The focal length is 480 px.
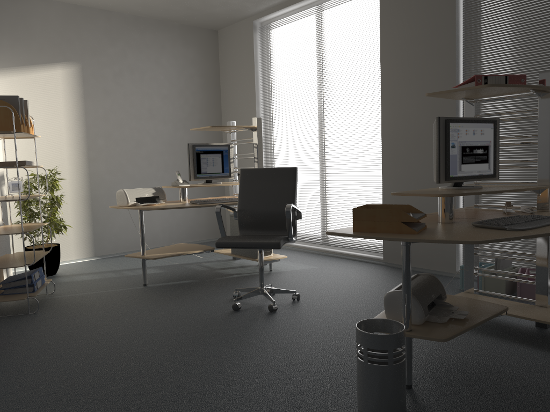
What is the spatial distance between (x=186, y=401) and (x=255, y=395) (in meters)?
0.32

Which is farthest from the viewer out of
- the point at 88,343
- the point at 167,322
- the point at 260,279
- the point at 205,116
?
the point at 205,116

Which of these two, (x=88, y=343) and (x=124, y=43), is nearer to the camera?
(x=88, y=343)

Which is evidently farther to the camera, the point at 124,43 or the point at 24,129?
the point at 124,43

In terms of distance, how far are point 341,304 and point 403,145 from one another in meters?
1.83

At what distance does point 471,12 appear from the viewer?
4064mm

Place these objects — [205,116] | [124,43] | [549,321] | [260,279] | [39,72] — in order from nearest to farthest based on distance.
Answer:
[549,321] < [260,279] < [39,72] < [124,43] < [205,116]

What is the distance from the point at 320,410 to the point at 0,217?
350 centimetres

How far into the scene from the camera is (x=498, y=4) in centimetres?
389

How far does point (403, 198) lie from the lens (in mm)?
4662

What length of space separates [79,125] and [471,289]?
457 centimetres

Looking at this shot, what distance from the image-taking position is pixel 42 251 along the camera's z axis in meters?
4.17

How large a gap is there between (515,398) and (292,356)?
1.11 m

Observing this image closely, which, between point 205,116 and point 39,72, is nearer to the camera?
point 39,72

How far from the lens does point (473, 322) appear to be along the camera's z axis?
7.57 ft

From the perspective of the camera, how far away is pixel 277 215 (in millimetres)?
3798

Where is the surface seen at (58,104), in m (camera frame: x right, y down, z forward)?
(-2.47, -1.15, 5.42)

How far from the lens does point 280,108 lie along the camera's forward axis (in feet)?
19.7

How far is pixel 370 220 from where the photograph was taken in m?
2.29

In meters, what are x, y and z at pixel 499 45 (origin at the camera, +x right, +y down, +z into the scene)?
(1.85, -1.32, 3.91)

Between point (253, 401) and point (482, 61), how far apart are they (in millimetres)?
3372

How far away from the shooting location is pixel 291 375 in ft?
7.96

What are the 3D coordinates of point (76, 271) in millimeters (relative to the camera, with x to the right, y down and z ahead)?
(-2126, 703, 5088)
